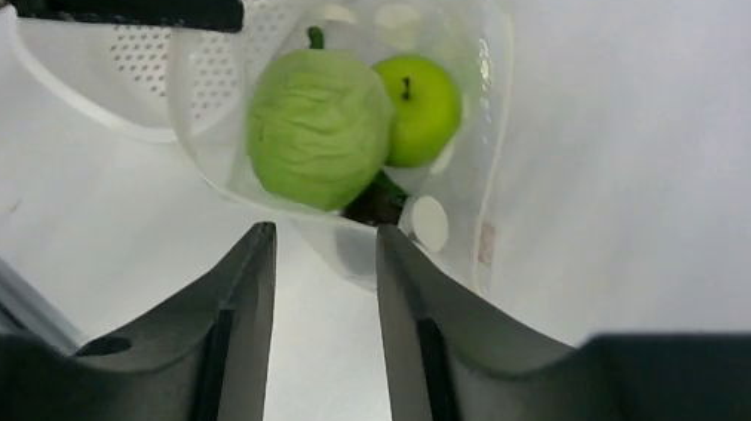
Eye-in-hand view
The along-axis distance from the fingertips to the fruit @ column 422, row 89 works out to 0.180 m.
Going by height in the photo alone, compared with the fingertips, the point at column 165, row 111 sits higher.
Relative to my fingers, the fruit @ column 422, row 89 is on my right.
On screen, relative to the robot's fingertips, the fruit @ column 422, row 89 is higher.
